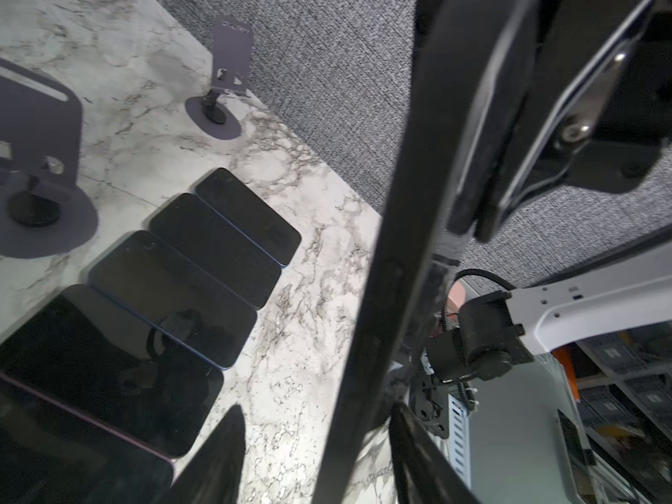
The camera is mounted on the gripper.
78 millimetres forward along the gripper axis — would that still leave it short of the black phone located at (83, 352)? Return JSON.
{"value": true}
Check: the black phone located at (83, 352) lies to the left of the end effector? Return JSON.
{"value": true}
